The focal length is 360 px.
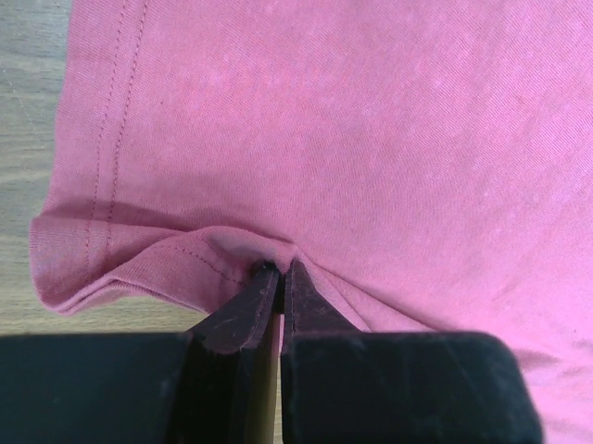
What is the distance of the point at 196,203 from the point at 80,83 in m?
0.05

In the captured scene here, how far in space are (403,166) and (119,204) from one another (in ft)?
0.35

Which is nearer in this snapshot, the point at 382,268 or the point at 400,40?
the point at 400,40

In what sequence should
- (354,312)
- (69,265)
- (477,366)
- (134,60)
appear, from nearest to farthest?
(477,366)
(134,60)
(69,265)
(354,312)

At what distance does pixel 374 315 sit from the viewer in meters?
0.17

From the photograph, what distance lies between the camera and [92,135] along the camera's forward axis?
123 mm

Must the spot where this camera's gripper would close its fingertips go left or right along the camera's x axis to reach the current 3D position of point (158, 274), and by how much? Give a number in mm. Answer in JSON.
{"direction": "left", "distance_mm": 47}

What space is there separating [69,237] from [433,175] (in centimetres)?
14.1

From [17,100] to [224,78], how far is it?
0.07 meters

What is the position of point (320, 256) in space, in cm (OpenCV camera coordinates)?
(0.9, 1.2, 15.3)

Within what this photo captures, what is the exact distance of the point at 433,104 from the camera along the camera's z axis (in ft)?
0.43

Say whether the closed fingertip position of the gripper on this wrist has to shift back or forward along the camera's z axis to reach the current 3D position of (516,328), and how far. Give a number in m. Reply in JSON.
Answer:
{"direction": "forward", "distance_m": 0.038}

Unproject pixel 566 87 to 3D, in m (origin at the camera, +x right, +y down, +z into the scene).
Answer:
(0.099, -0.052, 0.133)

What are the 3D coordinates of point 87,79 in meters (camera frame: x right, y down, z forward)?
(-0.069, -0.048, 0.116)

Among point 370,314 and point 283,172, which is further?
point 370,314

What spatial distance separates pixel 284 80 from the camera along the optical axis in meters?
0.12

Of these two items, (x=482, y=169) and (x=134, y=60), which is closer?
(x=134, y=60)

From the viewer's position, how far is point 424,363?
0.104 ft

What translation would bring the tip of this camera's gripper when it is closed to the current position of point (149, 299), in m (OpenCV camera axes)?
(-0.059, 0.015, 0.007)

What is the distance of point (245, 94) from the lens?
0.409 ft

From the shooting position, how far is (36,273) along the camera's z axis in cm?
13.6

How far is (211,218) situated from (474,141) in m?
0.11

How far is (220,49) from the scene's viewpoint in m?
0.12

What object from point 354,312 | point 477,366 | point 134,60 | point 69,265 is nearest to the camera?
point 477,366

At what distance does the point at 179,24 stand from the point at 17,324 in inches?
5.52

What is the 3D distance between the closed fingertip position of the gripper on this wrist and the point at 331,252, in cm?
2.0

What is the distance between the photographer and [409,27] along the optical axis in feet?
0.39
